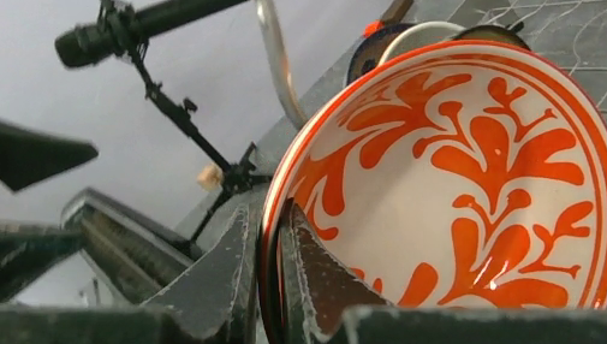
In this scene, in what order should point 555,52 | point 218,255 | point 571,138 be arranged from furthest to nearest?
point 555,52 > point 571,138 > point 218,255

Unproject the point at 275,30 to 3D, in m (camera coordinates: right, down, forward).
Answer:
(-0.024, -0.121, 0.440)

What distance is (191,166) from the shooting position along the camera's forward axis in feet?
2.799

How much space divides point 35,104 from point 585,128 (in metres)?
0.743

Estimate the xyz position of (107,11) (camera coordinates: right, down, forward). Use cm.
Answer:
(-21.6, -17.7, 55.5)

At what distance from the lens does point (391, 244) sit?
0.187 meters

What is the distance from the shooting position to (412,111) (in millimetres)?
169

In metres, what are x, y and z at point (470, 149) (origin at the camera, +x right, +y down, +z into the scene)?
(0.057, -0.008, 0.180)

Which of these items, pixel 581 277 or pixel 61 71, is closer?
pixel 581 277

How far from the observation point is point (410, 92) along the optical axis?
0.526 ft

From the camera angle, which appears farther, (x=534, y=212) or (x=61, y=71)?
(x=61, y=71)

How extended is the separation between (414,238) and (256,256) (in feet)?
0.327

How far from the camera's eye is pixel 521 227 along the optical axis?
18.3cm

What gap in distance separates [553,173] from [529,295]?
42 millimetres

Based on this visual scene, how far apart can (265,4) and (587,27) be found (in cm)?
31.7

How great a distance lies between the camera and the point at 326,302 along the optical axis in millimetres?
80

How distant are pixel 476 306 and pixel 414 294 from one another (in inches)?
0.97

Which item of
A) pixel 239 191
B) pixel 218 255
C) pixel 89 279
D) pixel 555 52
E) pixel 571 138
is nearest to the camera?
pixel 218 255

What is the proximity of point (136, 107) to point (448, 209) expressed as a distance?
0.685 m

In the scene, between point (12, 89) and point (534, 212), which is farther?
point (12, 89)

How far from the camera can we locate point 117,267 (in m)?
0.483

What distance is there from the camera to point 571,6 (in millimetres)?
549

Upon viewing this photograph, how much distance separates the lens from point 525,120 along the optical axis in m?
0.164
